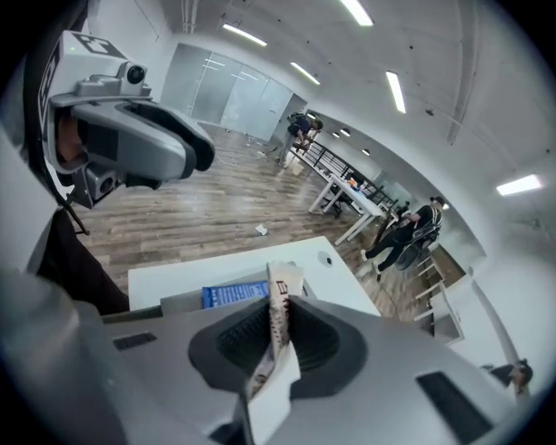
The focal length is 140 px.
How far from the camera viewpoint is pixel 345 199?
100.27 inches

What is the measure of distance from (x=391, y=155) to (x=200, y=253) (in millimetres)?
5991

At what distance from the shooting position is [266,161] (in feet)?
10.703

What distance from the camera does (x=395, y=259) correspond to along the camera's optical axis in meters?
1.750

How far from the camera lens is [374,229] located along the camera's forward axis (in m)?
3.617

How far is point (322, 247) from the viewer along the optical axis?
478 millimetres

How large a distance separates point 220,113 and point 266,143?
1970mm

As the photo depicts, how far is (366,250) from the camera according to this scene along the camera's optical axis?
2361 mm

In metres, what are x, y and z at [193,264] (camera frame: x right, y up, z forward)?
(-0.168, -0.082, 0.240)

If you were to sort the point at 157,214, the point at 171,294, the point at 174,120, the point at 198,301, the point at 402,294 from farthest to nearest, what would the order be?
the point at 402,294
the point at 157,214
the point at 171,294
the point at 198,301
the point at 174,120

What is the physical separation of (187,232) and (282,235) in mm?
1001

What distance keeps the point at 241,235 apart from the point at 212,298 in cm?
121.5

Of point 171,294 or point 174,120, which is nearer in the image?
point 174,120

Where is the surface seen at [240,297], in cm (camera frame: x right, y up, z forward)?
(-5.1, -10.0, 16.7)

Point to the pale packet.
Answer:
(277, 319)

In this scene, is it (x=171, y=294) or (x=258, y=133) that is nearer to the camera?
(x=171, y=294)

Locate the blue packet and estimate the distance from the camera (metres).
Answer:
[234, 293], 0.167 metres

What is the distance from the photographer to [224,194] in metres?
1.653

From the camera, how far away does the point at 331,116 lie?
413.8 cm
